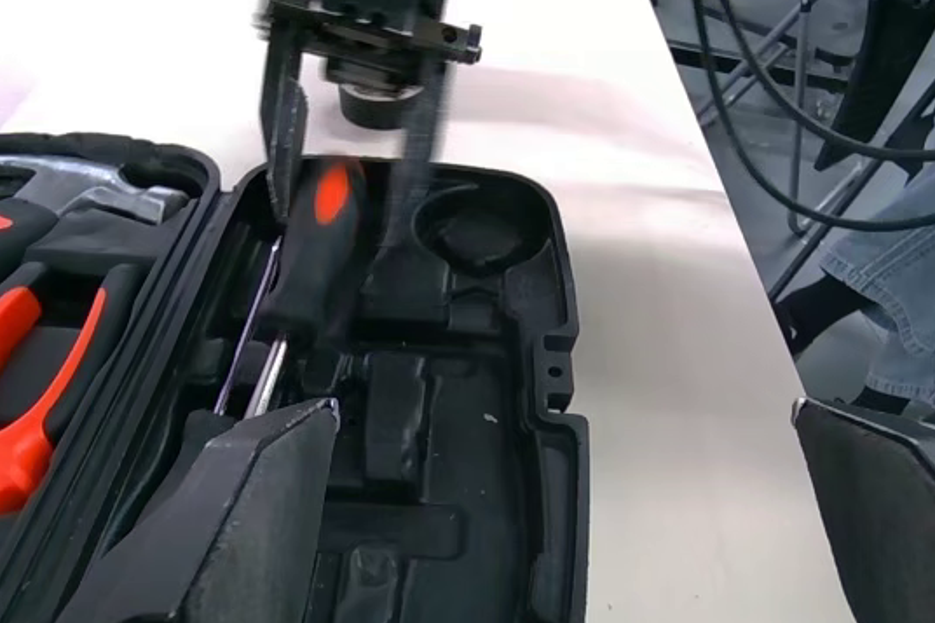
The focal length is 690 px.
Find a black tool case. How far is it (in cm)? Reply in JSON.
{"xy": [220, 599], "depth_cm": 6.3}
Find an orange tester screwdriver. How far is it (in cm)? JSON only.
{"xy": [2, 472], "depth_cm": 19.6}
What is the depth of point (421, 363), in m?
0.24
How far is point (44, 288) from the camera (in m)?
0.25
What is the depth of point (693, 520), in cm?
23.4
